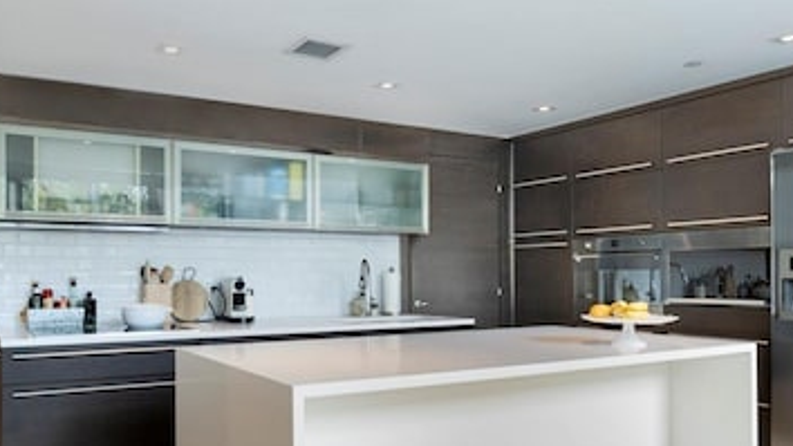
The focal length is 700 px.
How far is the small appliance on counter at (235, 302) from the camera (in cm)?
465.2
